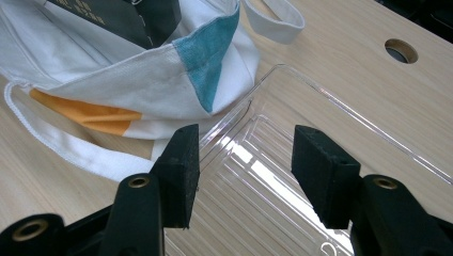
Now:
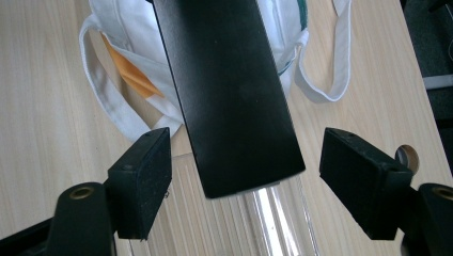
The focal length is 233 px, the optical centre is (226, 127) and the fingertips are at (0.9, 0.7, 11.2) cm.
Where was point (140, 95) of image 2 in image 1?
[114, 135]
